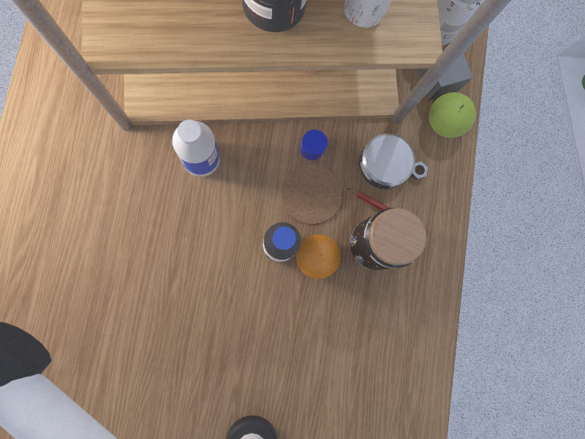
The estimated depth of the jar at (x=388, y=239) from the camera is 620 millimetres.
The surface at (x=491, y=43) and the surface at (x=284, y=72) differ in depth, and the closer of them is the surface at (x=284, y=72).
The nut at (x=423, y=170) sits 761 millimetres from the camera.
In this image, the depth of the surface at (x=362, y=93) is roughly 767 millimetres.
